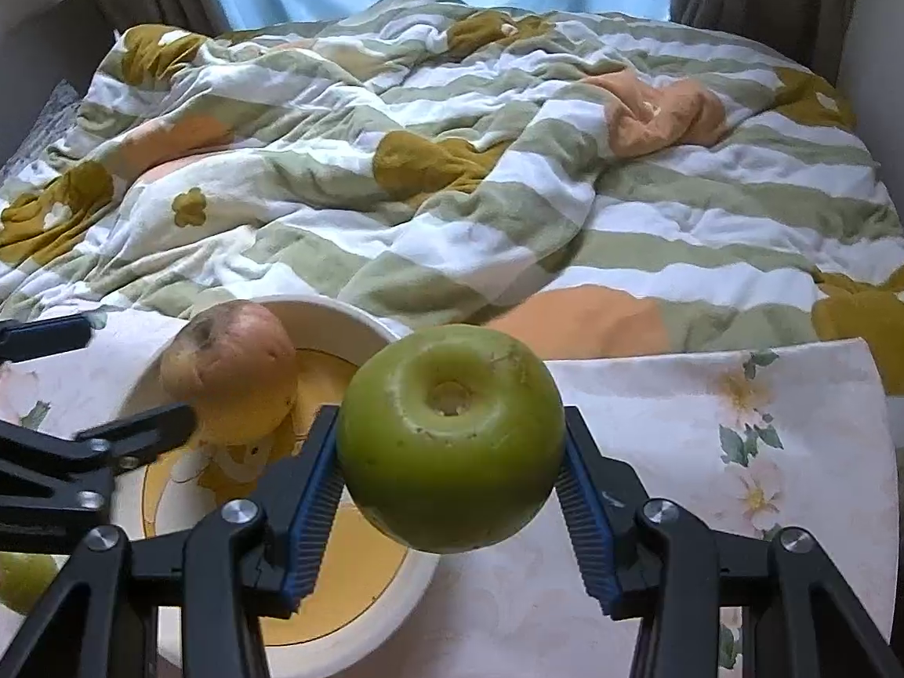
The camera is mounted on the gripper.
Looking at the green apple near (452, 422), how wide is it in mm? Reply in plain English.

I'd say 47 millimetres.

From this vantage point, how far off is the green apple near (452, 422) in mm? Reply in plain English.

Depth: 92 millimetres.

